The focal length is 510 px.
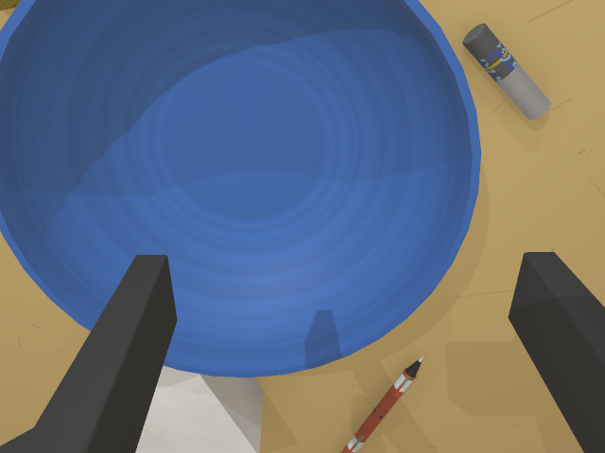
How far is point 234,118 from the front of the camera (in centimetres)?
21.1

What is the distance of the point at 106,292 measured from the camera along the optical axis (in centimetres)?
21.3

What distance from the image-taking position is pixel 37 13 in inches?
6.00

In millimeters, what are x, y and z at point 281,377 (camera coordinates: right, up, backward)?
(-12, -84, -285)

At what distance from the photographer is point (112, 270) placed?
217 millimetres

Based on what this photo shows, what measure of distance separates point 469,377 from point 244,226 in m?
0.156

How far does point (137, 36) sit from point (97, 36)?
1.4cm

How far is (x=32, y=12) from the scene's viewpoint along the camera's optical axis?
0.491 feet

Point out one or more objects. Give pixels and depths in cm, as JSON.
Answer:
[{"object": "block", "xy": [202, 414], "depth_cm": 23.8}, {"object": "pen", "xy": [383, 408], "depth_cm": 28.8}, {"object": "battery", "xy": [506, 72], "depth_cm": 19.8}, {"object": "bowl", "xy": [238, 167], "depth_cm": 22.1}]

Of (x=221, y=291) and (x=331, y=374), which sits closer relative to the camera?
(x=221, y=291)

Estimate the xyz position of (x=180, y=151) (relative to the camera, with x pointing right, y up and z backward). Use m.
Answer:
(-0.052, 0.032, -0.218)

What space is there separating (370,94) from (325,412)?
18.8cm

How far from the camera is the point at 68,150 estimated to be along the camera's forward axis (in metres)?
0.199

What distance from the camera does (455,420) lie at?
0.304 m

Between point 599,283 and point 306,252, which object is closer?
point 306,252

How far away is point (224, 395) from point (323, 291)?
69 mm

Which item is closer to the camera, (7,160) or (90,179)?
(7,160)

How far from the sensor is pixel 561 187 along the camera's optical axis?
0.233 meters
